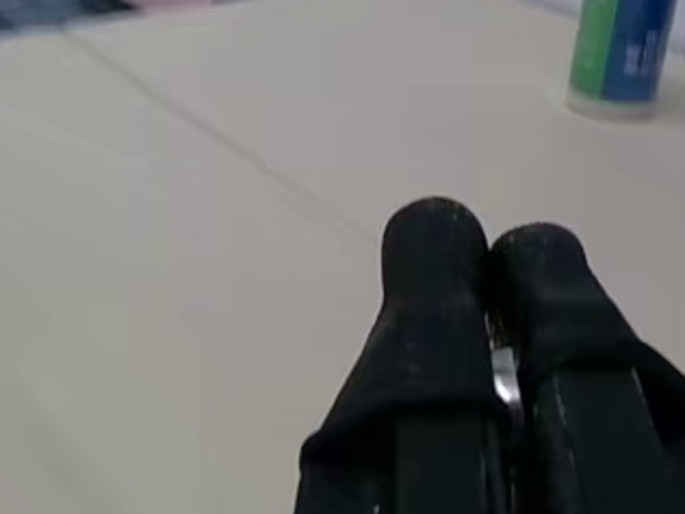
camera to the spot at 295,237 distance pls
41.1 cm
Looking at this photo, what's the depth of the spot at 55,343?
33.7 cm
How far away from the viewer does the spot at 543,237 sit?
9.7 cm
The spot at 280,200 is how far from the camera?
44.1 cm
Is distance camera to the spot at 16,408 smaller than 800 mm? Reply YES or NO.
YES
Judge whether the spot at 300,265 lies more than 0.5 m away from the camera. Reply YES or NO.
NO
